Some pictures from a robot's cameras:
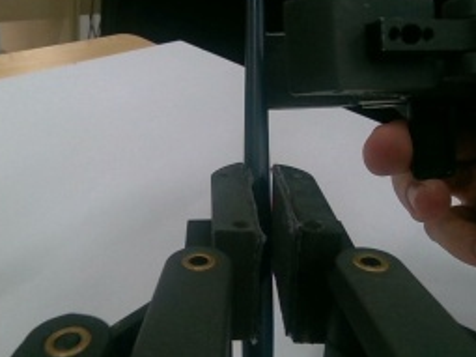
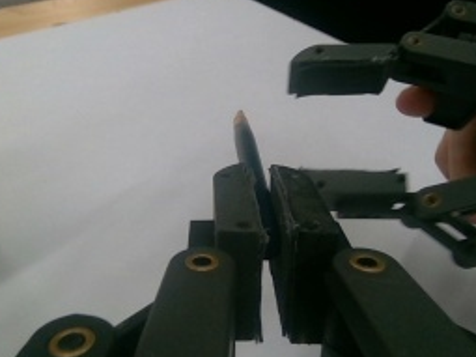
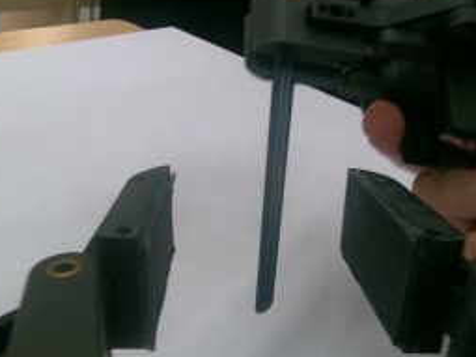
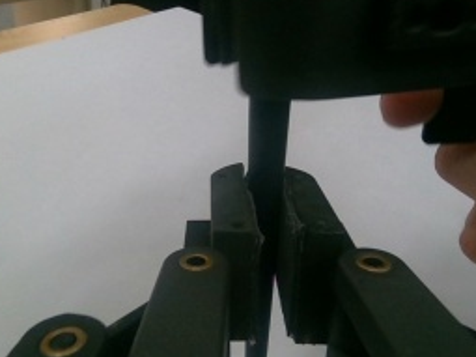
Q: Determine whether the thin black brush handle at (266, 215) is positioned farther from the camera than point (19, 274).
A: No
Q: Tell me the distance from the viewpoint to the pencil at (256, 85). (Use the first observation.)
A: It's roughly 11.5 cm from the lens.
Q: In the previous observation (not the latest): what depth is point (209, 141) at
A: Somewhere near 34.2 cm.
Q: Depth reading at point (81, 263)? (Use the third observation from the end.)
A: Depth: 21.4 cm.
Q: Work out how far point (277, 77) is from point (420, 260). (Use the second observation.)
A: That's roughly 23.3 cm.
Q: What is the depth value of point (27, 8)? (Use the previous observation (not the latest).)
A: About 162.6 cm from the camera.
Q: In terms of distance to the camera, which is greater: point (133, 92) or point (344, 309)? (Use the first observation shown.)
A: Point (133, 92) lies farther out.
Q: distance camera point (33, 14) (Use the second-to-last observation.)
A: 169.5 cm, roughly.
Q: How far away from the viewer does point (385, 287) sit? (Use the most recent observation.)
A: It's 6.8 cm away.
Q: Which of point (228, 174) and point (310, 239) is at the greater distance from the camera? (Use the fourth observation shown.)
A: Point (228, 174), it's more distant.
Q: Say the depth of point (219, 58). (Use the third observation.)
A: Point (219, 58) sits about 50.8 cm away.
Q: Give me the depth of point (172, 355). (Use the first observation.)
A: About 5.2 cm.
